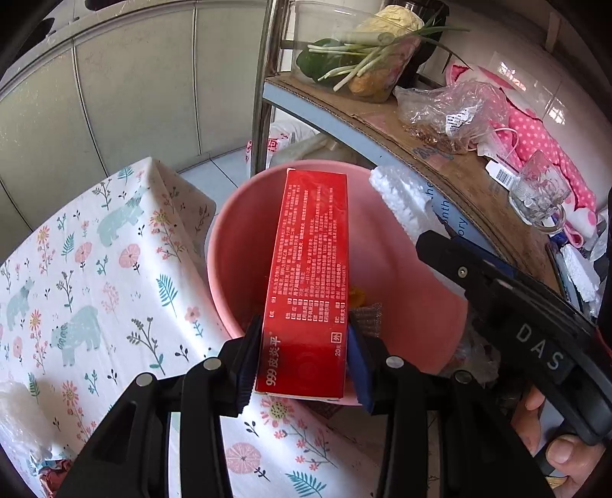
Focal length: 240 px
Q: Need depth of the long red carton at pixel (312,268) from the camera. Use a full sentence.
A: The long red carton at pixel (312,268) lies at roughly 11.9 cm from the camera.
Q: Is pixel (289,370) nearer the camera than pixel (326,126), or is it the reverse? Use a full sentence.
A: Pixel (289,370) and pixel (326,126) differ in depth, and the closer of them is pixel (289,370).
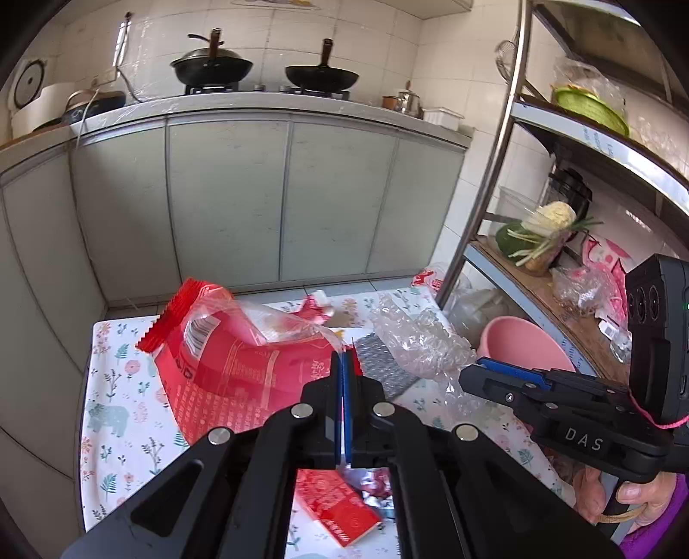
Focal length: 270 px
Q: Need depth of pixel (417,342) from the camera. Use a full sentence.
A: Pixel (417,342) lies at roughly 17.1 cm from the camera.
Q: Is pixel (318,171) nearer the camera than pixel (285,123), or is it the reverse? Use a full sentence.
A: Pixel (318,171) and pixel (285,123) differ in depth, and the closer of them is pixel (285,123).
